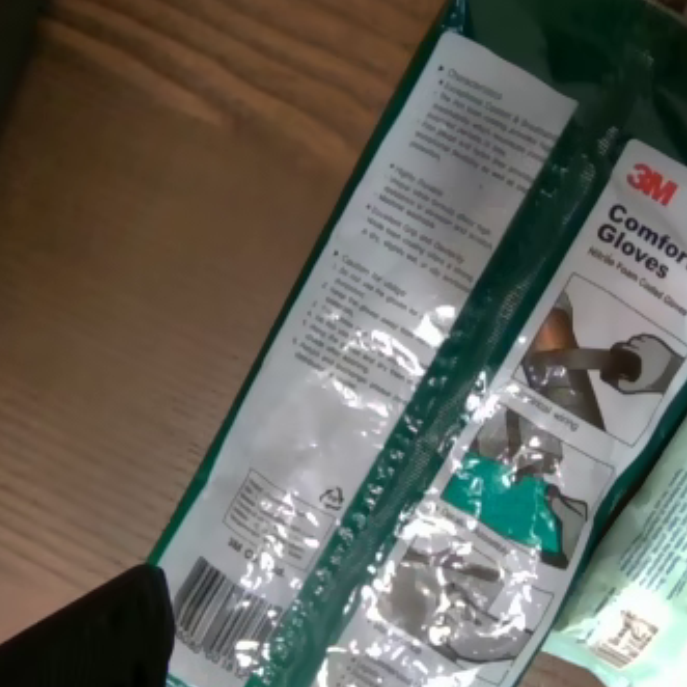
forward gap from the gripper tips along the gripper's pointing direction to the green glove package at pixel (598, 169): 0.146 m.
the green glove package at pixel (598, 169) vertical displacement from gripper boresight, wrist camera: 0.035 m up.
the green glove package at pixel (598, 169) lateral position vs fingertips: 0.050 m to the right.
